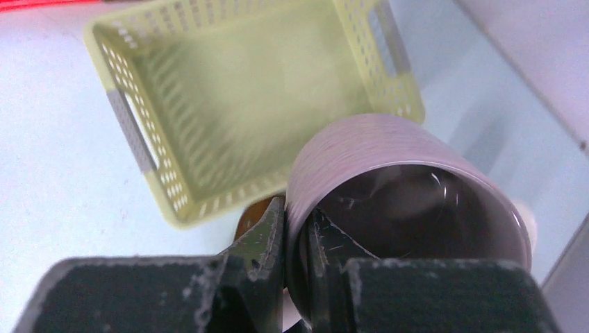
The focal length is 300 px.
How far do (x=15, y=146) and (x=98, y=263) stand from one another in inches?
15.87

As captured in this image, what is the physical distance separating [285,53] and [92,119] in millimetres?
240

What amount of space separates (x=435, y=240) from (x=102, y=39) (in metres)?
0.325

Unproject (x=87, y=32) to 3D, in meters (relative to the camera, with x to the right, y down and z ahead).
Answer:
(-0.186, -0.120, 0.262)

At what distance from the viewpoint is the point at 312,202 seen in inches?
4.04

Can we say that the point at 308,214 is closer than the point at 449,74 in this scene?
Yes

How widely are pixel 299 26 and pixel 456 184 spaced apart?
31.0cm

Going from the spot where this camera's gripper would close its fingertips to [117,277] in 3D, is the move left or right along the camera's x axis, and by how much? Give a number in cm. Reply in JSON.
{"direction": "left", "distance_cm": 2.0}

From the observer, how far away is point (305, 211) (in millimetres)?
104

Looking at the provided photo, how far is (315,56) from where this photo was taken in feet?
1.278

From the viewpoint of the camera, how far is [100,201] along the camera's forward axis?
0.341 meters

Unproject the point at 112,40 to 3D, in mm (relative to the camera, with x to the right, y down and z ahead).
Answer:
(-184, -127, 296)

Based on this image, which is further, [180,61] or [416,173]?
[180,61]

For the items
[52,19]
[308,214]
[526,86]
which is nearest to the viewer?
[308,214]

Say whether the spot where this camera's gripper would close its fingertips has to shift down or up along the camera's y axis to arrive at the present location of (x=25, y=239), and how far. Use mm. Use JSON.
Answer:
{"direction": "down", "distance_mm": 62}

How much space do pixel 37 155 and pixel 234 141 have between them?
0.215 m

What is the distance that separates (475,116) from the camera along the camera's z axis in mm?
447

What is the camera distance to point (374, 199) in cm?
17.0

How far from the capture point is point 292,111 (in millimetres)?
385

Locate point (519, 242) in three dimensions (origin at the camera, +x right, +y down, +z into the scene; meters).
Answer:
(0.086, 0.029, 0.115)

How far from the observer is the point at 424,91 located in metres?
0.426

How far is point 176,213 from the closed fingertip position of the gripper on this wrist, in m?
0.179

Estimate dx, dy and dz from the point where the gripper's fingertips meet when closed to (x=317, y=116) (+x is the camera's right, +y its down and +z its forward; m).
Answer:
(0.027, -0.085, 0.242)

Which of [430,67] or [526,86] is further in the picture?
[526,86]

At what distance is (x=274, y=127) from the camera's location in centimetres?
38.1

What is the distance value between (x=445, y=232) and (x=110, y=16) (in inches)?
12.57

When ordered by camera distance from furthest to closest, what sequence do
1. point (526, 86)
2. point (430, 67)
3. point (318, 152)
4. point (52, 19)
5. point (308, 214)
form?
point (526, 86)
point (430, 67)
point (52, 19)
point (318, 152)
point (308, 214)
